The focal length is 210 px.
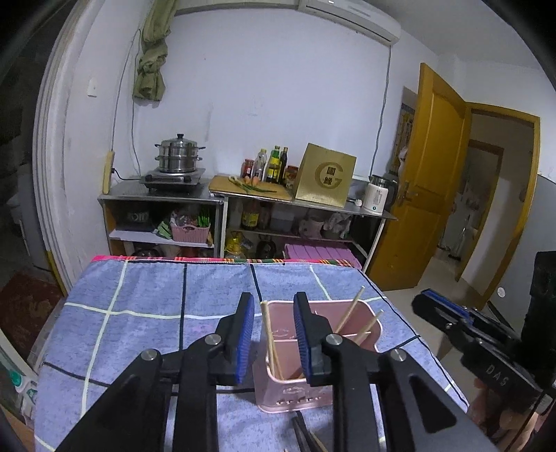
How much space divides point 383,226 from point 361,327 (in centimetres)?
133.3

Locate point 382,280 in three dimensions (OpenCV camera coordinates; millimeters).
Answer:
(903, 309, 1640)

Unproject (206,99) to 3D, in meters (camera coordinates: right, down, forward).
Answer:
(-0.470, -0.981, 1.156)

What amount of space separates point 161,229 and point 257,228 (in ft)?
2.200

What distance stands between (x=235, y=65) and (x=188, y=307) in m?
1.516

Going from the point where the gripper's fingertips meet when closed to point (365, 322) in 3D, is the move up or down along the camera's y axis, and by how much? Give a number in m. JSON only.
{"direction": "down", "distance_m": 0.074}

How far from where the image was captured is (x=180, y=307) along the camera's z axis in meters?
0.374

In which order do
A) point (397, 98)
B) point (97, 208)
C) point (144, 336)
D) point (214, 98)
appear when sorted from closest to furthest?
point (144, 336), point (97, 208), point (214, 98), point (397, 98)

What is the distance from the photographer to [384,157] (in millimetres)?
1543

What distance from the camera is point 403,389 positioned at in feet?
0.153

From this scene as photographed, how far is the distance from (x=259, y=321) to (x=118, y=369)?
10.77 inches

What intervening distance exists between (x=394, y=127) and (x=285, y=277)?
67.39 inches

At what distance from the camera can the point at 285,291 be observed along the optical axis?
1.591ft

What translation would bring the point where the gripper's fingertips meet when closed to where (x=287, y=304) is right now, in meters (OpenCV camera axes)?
(0.015, 0.041, 0.129)

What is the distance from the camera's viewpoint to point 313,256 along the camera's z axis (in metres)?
1.446

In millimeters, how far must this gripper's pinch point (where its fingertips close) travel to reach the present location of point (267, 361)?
120

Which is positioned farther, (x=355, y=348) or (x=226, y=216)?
(x=226, y=216)

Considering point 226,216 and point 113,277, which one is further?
point 226,216

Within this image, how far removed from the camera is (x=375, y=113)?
1.349 m

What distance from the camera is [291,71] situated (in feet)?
3.747

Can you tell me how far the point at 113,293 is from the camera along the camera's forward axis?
345 millimetres

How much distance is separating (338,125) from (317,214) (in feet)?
2.349

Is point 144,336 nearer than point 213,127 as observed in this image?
Yes

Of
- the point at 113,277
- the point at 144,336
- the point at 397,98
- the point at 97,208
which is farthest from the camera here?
the point at 397,98

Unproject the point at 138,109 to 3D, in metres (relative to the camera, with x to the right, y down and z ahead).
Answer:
(-0.976, -0.957, 1.057)

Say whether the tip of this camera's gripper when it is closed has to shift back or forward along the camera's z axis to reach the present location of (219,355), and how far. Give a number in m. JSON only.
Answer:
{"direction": "back", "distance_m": 0.058}

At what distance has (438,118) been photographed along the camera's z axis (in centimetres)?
103.9
